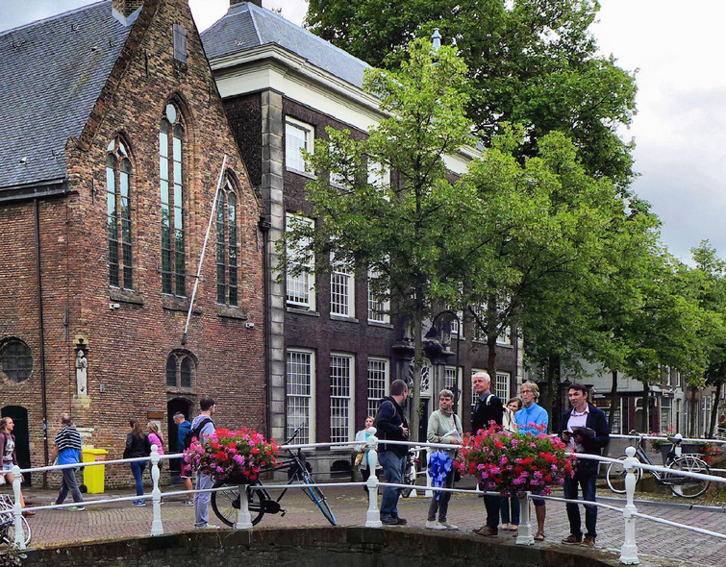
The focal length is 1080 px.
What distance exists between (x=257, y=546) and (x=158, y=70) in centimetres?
1486

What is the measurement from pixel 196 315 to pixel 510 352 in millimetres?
19235

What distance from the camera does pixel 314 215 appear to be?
92.6 feet

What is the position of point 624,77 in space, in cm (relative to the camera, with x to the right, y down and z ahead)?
(917, -724, 3788)

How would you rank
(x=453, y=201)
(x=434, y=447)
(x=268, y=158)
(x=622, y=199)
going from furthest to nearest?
1. (x=622, y=199)
2. (x=268, y=158)
3. (x=453, y=201)
4. (x=434, y=447)

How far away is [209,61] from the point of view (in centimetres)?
2781

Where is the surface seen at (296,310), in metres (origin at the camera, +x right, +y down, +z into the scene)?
(-1.80, 0.73, 29.27)

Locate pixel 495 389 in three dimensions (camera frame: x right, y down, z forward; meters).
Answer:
(4.93, 3.94, 40.63)

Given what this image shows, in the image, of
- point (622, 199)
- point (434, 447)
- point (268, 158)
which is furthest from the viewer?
point (622, 199)

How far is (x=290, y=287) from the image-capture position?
1158 inches

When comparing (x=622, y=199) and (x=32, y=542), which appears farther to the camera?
(x=622, y=199)

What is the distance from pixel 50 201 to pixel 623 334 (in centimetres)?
1954

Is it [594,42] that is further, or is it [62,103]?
[594,42]

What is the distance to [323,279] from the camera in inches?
1199

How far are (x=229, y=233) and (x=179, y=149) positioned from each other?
2542 millimetres

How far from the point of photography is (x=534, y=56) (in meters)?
38.7

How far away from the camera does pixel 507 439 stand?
10773mm

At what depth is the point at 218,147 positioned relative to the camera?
27.0 m

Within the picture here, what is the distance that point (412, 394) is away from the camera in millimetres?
25444

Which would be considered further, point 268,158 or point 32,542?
point 268,158

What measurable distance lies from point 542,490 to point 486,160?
15002 millimetres

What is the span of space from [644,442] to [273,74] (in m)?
13.9

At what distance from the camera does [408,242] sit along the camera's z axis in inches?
902
